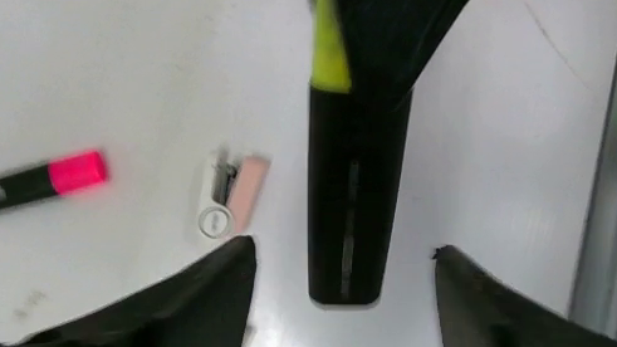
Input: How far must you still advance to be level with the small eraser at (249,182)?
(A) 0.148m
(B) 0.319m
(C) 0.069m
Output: A
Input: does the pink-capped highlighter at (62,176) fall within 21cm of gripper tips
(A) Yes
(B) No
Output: B
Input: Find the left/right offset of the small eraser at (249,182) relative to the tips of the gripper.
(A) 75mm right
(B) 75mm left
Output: B
